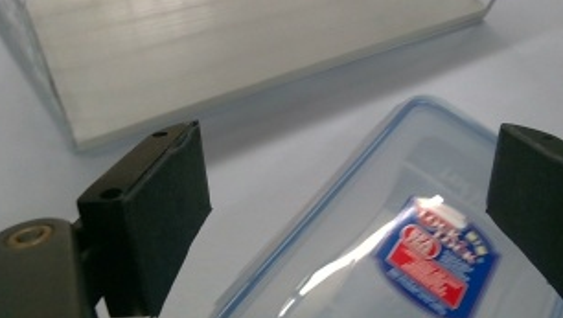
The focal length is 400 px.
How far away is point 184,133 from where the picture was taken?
3.98 inches

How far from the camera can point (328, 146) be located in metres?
0.296

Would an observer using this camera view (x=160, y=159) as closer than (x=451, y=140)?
Yes

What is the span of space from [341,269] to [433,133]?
0.099m

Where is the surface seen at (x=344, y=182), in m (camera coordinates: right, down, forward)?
(0.032, 0.012, 0.198)

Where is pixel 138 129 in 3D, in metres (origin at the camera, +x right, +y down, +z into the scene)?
(-0.095, -0.020, 0.280)

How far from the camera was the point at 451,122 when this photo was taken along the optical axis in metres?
0.226

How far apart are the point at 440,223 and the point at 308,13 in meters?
0.238

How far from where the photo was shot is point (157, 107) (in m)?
0.285

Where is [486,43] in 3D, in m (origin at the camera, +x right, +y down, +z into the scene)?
(0.207, -0.117, 0.381)

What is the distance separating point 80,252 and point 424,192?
16.6 centimetres

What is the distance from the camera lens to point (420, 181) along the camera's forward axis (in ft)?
0.662

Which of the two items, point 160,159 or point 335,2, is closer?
point 160,159

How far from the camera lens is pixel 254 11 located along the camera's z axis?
1.146 feet

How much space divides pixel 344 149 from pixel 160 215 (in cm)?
22.2

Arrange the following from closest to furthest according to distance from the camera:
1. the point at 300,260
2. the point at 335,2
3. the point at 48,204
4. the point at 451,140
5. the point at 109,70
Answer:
the point at 300,260 → the point at 451,140 → the point at 48,204 → the point at 109,70 → the point at 335,2

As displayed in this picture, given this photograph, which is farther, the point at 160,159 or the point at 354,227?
the point at 354,227

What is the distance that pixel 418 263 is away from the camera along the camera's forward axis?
17.7 centimetres

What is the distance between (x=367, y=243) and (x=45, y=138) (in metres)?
0.224

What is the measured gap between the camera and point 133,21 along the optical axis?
0.329m

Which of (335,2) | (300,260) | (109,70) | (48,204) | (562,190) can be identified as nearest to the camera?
(562,190)

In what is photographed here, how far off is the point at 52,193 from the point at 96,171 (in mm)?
27

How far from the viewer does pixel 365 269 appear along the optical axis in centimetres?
17.6
